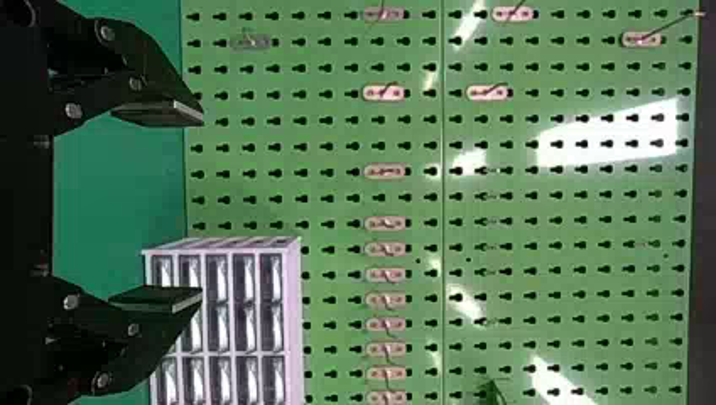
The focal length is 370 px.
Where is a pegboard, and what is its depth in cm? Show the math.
Location: (541, 196)
Edges: (188, 202), (689, 202)
Size in the image = 689 - 188 = 501 px
Real size: about 98.6 cm
Depth = focal length * real size / size in the image = 370 * 98.6 / 501 = 72.8 cm
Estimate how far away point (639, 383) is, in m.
0.731
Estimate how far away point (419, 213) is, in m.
0.708
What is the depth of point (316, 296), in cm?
71.2
